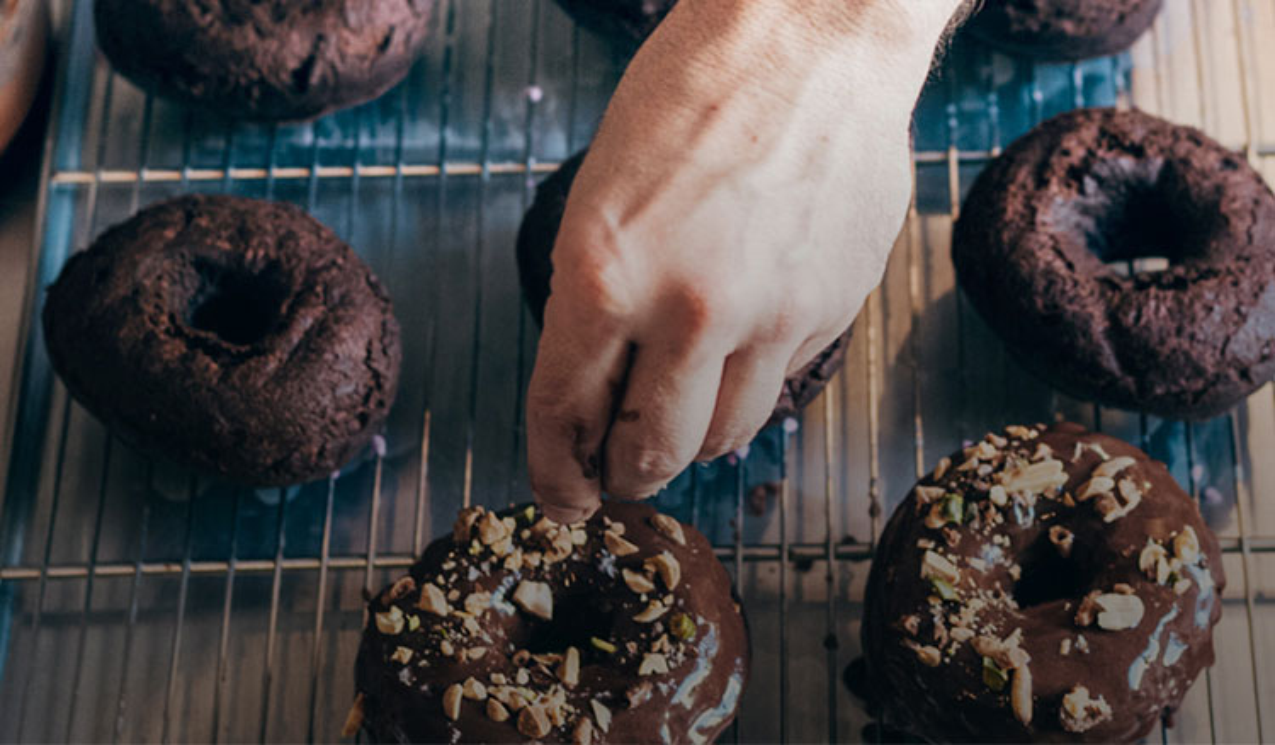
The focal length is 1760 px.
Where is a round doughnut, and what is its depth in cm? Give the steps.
Location: (228, 339)
Endpoints: (48, 291), (395, 386)
Span in pixels = √((395 - 48)² + (386 - 291)²) = 360 px
Actual span ≈ 8.2 cm
Depth = focal length × actual span / span in pixels = 1760 × 8.2 / 360 = 40.1 cm
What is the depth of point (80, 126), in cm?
46.5
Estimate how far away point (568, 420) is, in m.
0.257
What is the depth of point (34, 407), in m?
0.432
